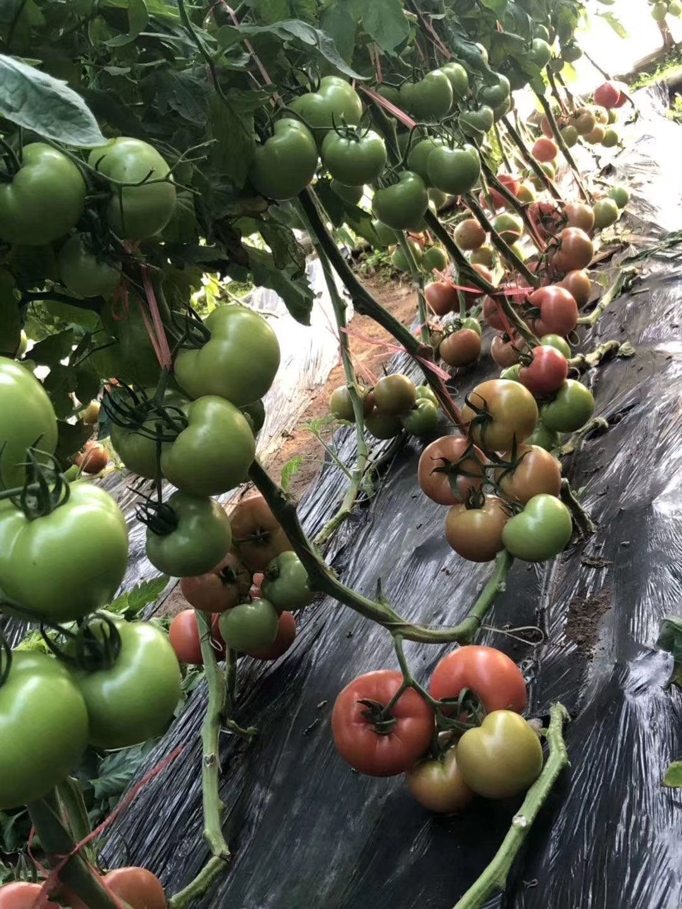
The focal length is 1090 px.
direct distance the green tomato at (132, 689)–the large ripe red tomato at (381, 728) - 33 centimeters
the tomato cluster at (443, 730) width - 17 centimeters
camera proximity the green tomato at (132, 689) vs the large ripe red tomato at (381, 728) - The green tomato
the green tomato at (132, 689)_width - 7 centimeters
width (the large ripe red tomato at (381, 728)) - 8 centimeters
